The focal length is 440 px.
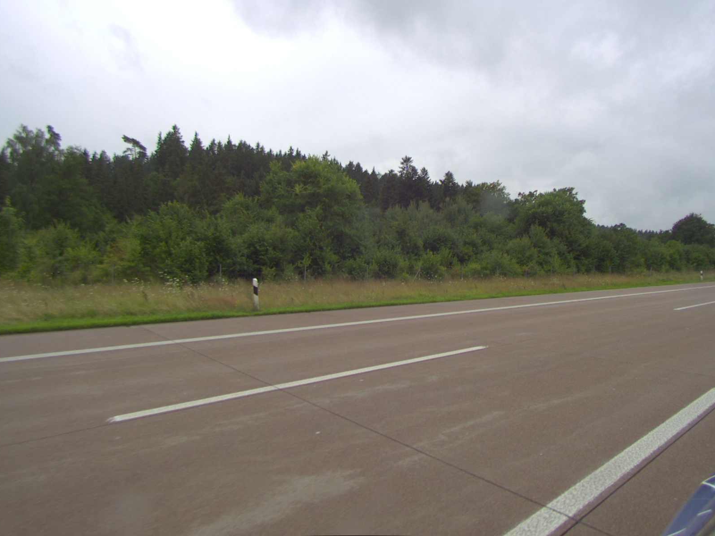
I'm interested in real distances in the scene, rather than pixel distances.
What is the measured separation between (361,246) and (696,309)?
77.3ft

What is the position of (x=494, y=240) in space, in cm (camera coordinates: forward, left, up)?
(5075, -1570, 306)

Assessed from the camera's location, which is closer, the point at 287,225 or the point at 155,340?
the point at 155,340

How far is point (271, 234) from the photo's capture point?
96.7 feet

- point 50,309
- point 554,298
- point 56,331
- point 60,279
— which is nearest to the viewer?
point 56,331

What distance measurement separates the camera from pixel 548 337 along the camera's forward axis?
359 inches

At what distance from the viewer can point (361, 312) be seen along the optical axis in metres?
13.2

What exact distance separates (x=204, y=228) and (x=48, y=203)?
48740mm

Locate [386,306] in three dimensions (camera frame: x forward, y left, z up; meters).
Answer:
(15.07, -0.98, -1.27)

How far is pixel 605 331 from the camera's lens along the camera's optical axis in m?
9.81

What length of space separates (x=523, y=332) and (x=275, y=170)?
3358cm

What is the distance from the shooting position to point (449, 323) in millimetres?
11219

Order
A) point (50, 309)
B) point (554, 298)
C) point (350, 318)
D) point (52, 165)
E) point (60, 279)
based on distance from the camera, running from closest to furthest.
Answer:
point (350, 318) → point (50, 309) → point (554, 298) → point (60, 279) → point (52, 165)

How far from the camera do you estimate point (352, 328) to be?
10.1m

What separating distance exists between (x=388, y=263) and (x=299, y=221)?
297 inches

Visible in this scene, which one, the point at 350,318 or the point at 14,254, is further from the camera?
the point at 14,254

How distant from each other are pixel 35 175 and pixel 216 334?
68152 mm

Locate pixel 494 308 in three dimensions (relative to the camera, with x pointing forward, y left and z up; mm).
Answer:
(14788, -4584, -1298)

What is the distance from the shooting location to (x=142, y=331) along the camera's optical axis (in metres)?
9.44

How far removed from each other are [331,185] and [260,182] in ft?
32.6

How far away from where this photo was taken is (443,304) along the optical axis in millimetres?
15922

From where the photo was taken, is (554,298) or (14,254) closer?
(554,298)

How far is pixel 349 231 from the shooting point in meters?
34.6
